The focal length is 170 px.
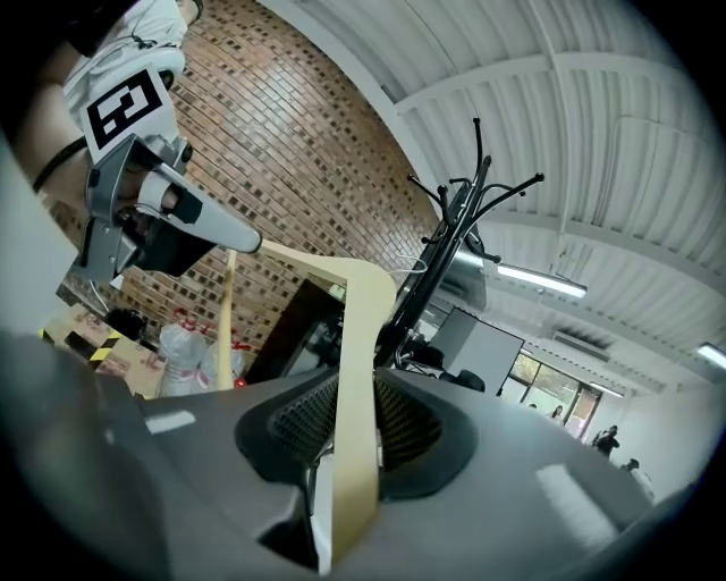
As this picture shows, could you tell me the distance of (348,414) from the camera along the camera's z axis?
3.14 inches

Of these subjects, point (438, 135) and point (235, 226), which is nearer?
point (235, 226)

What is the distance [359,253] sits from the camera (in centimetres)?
128.7

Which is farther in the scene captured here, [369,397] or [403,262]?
[403,262]

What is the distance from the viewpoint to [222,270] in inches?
31.07

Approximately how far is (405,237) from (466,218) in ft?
4.01

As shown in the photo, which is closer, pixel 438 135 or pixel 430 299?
pixel 430 299

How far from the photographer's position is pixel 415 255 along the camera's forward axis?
169.3 centimetres

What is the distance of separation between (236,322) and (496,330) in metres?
2.23

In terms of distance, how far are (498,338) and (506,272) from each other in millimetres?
859

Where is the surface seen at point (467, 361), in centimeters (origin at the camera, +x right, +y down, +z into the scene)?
(103.2, 74.7, 144.6)

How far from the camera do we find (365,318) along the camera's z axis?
122mm

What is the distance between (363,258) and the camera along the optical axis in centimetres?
132.8

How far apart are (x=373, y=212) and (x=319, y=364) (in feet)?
3.69

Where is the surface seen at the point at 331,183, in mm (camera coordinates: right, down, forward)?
(-206, -672, 1004)

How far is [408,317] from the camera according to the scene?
0.33m

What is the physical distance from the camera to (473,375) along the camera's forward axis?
3.795 feet
